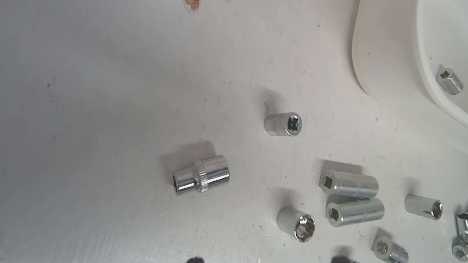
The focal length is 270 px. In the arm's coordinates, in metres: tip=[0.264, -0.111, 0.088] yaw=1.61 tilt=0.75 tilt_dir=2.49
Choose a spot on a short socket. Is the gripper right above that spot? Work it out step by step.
Short socket: at (281, 124)
Going straight down, the gripper lands at: (185, 208)
Error right in the picture: about 0.054 m
Error up in the picture: about 0.045 m
Picture right, in the arm's axes = (cos(yaw), sin(yaw)) = (cos(1.61), sin(1.61)) = (-0.039, 0.999)
Picture up, in the arm's axes = (-sin(yaw), cos(yaw)) = (-0.999, -0.039)
Move = error right * picture right + error up * picture up = 0.054 * (-0.039, 0.999) + 0.045 * (-0.999, -0.039) = (-0.047, 0.052) m
New position = tip + move = (0.264, -0.111) + (-0.047, 0.052) = (0.217, -0.059) m
Length of the move = sqrt((-0.047)^2 + 0.052^2) = 0.070 m
Lined up (within 0.02 m)? 0.070 >= 0.02, so no
